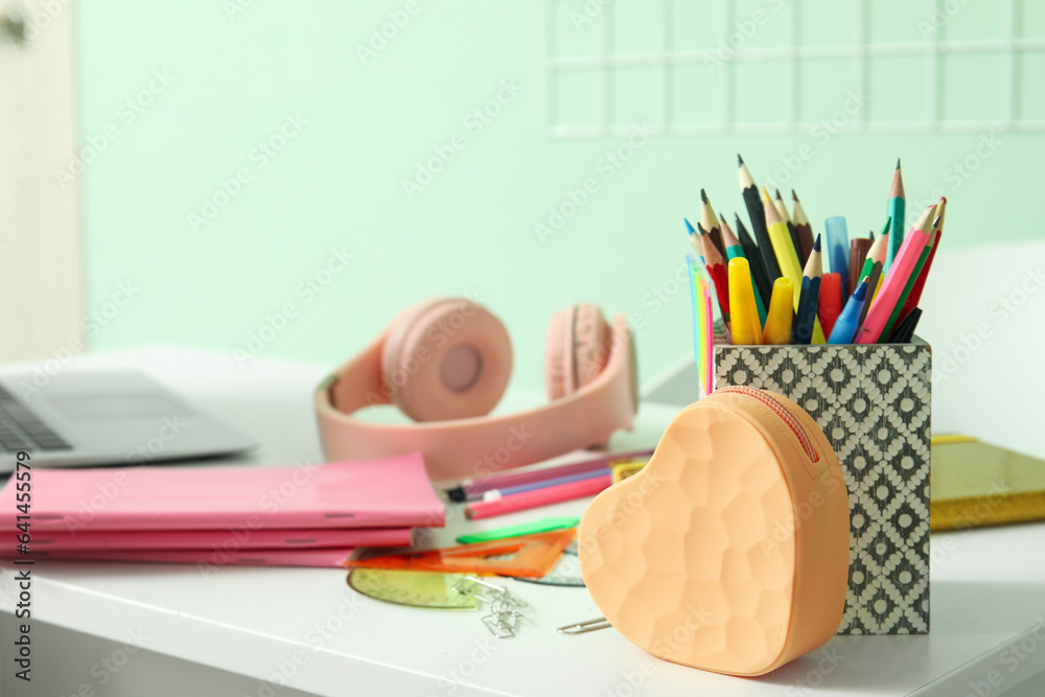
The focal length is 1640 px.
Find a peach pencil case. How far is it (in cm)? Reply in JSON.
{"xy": [724, 537], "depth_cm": 59.1}
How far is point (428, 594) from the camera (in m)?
0.663
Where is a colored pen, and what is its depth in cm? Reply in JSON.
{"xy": [542, 473], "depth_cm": 80.5}
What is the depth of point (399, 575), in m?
0.684
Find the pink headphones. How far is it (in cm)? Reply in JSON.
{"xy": [472, 382], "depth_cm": 88.0}
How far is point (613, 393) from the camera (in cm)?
86.0
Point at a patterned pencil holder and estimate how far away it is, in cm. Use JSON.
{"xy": [867, 457], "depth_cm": 62.2}
